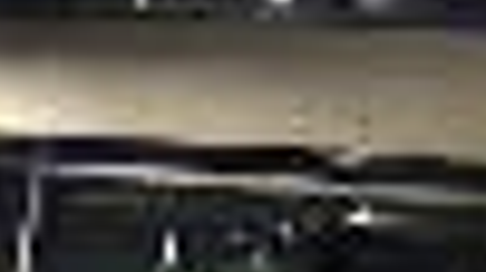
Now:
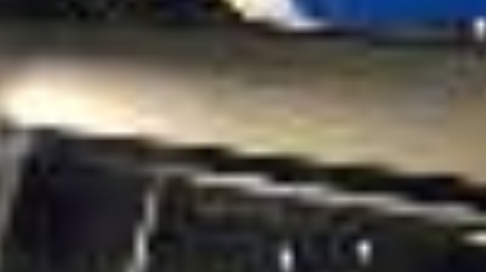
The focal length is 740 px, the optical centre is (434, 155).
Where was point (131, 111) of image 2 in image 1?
[4, 107]
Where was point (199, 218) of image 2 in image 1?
[78, 212]
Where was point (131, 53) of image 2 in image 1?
[0, 47]
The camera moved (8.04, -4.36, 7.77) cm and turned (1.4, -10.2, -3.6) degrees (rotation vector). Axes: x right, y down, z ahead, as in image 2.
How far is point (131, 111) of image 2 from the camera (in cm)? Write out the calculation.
Same point in image 1: (4, 107)
Lens distortion: too large to triangulate
Estimated depth ≈ 336.4 cm
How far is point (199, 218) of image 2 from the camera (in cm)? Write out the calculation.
Same point in image 1: (78, 212)
Lens distortion: too large to triangulate
Estimated depth ≈ 425.7 cm
